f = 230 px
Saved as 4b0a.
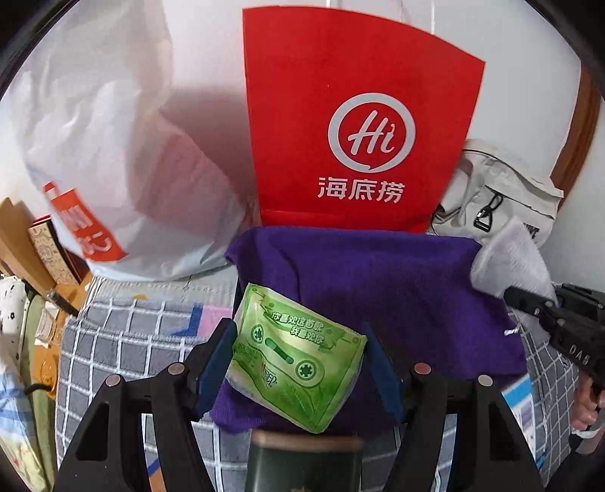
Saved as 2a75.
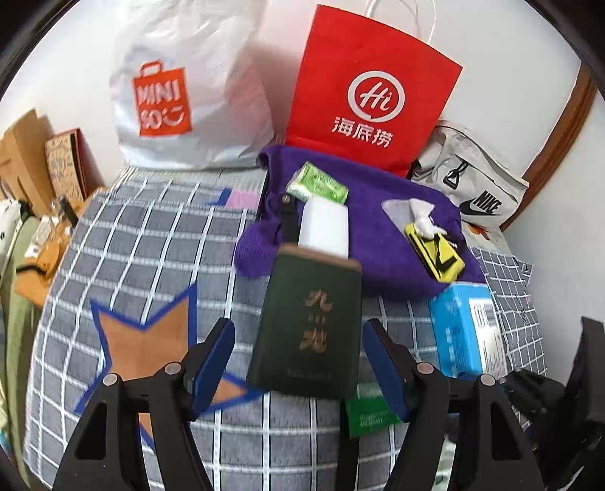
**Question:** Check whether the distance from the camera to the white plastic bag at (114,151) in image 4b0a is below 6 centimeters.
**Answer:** nope

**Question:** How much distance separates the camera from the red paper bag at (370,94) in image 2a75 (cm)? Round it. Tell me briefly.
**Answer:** Approximately 26 centimeters.

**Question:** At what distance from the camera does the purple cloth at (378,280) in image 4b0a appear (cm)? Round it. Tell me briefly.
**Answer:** Depth: 27 centimeters.

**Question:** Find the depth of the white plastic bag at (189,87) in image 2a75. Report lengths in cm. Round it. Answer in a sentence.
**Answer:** It's roughly 18 centimeters from the lens.

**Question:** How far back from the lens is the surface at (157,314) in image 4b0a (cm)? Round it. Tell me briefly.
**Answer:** 23 centimeters, roughly.

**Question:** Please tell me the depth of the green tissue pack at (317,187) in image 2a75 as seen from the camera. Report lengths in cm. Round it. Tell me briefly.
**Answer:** 30 centimeters, roughly.

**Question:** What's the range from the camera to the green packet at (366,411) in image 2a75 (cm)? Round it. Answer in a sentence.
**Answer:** It's about 18 centimeters away.

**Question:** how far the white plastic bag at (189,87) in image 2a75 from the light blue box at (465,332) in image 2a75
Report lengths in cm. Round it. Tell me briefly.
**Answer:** Looks like 40 centimeters.

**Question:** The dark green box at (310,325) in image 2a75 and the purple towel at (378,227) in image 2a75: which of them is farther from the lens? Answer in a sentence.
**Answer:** The purple towel is farther.

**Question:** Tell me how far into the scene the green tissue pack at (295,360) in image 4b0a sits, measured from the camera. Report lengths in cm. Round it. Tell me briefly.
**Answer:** Looks like 11 centimeters.

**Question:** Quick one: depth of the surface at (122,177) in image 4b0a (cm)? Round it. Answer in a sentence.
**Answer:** I'd say 12 centimeters.

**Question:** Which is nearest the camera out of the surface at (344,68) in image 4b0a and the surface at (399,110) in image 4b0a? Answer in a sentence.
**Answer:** The surface at (344,68) in image 4b0a is the nearer one.

